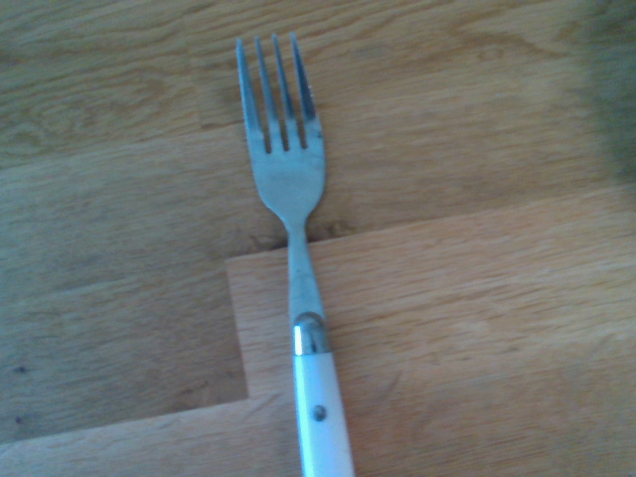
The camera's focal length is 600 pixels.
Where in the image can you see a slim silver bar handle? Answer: There isn't a slim silver bar handle in this view.
Can you tell how far the point at (78,91) is from the camera? Round it. Answer: Approximately 24 cm.
what is distance of the fork at (293,248) to the camera
Round it. Answer: Roughly 22 cm.
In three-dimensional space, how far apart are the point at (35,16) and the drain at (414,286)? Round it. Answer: I don't see any drain in this image.
